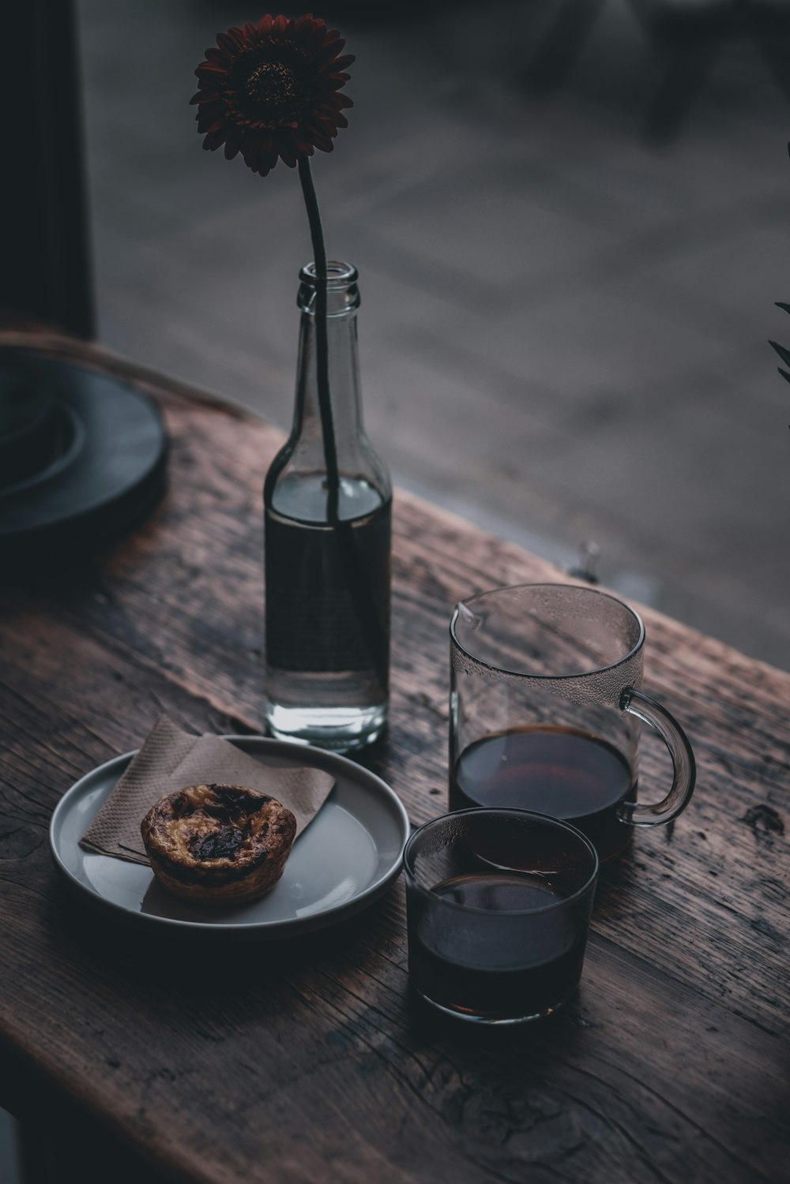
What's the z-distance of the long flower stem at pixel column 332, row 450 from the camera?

93 cm

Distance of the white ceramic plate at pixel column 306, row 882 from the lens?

90 cm

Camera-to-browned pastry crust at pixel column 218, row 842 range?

88 cm

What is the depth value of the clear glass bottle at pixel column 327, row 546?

96 cm

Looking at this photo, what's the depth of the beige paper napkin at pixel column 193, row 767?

95 cm

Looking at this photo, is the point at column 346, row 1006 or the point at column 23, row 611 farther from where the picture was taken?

the point at column 23, row 611

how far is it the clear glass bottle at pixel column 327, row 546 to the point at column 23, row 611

24 cm

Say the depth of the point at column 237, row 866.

87 cm

